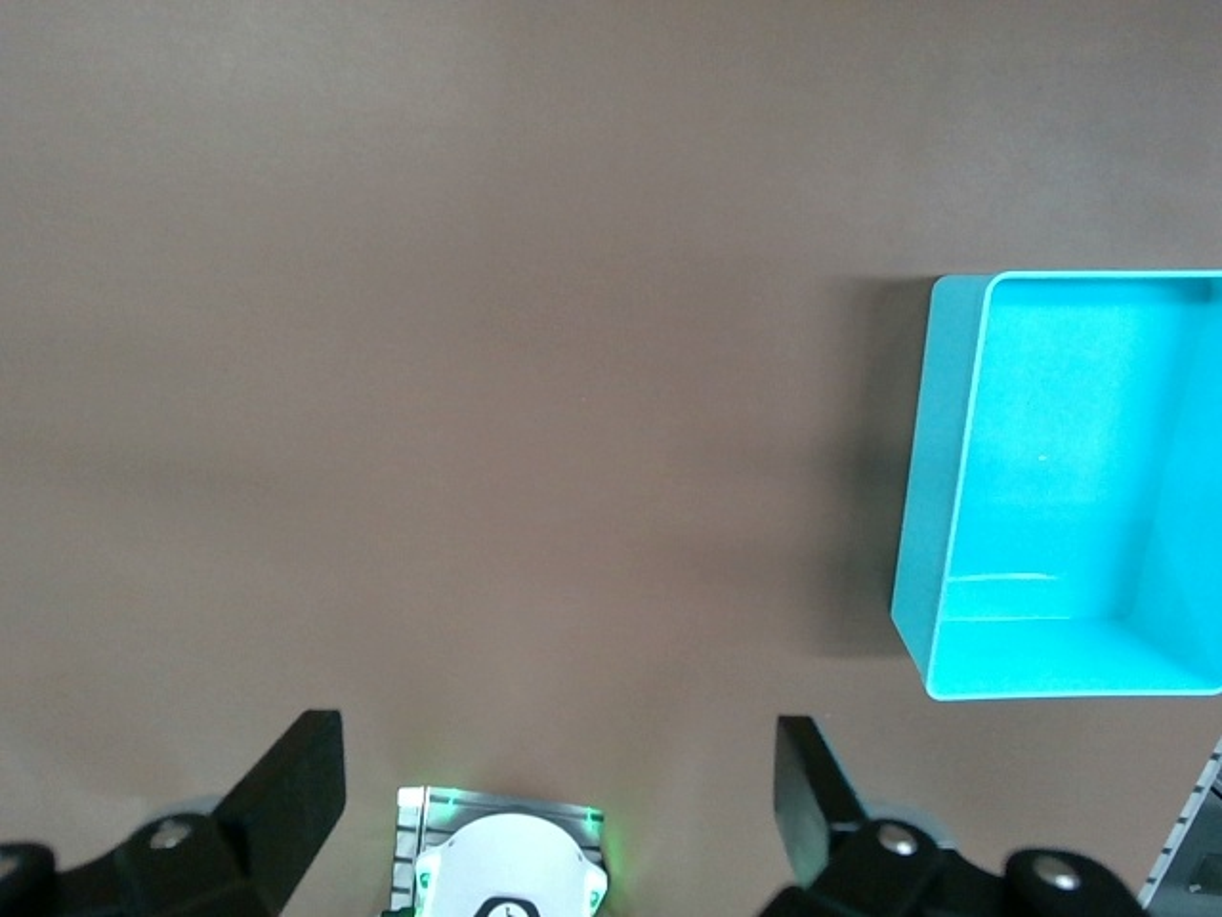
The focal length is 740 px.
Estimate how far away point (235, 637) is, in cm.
64.9
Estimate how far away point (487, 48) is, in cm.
51.0
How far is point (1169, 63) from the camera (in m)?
0.525
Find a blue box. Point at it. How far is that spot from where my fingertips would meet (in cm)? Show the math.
Where the fingertips would meet: at (566, 730), depth: about 16.4 cm
Blue box: at (1058, 574), depth: about 64.5 cm
Forward = object depth - fingertip depth = 64.5 - 16.4 = 48.1 cm
Right of the fingertips: about 40.1 cm
Down from the fingertips: about 3.9 cm
Total distance = sqrt(forward^2 + right^2 + down^2) = sqrt(48.1^2 + 40.1^2 + 3.9^2) = 62.7 cm
